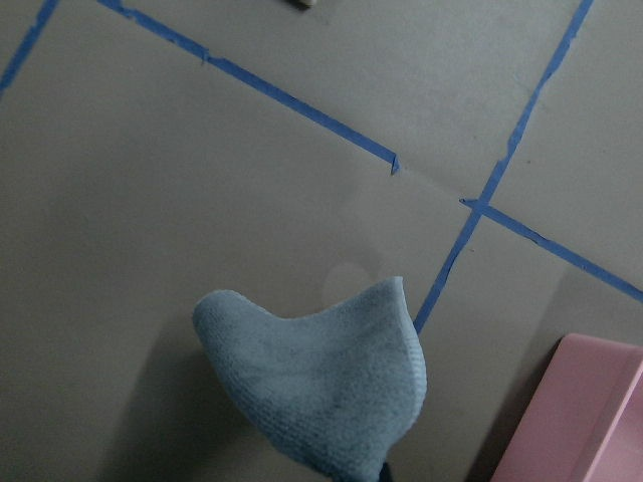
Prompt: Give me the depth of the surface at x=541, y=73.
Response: About 41.7 centimetres

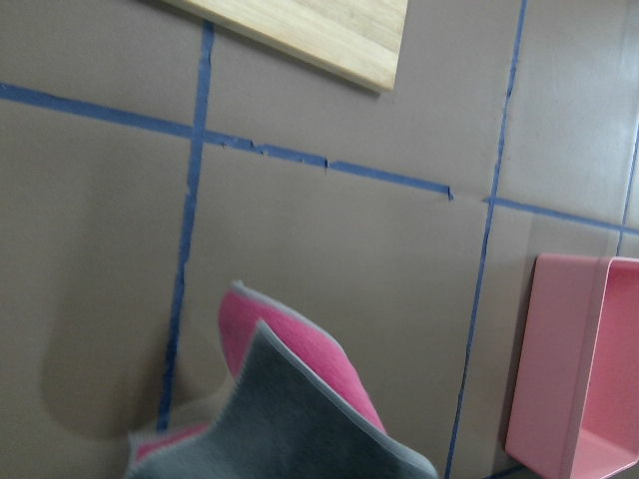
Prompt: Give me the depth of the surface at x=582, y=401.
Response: About 59.6 centimetres

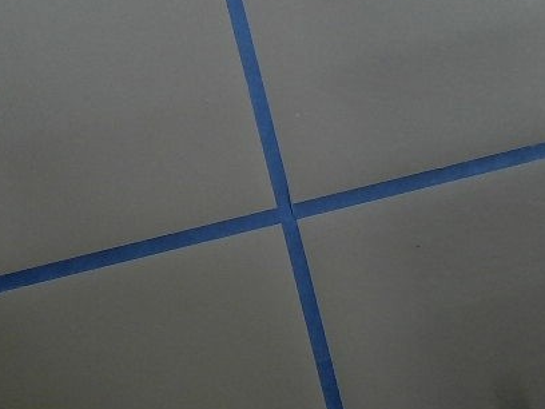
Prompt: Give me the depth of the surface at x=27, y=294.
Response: About 38.0 centimetres

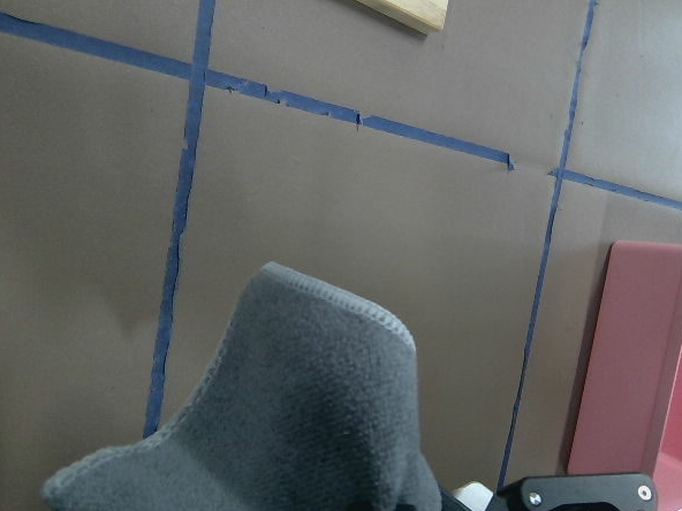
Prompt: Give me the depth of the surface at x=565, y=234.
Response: About 58.2 centimetres

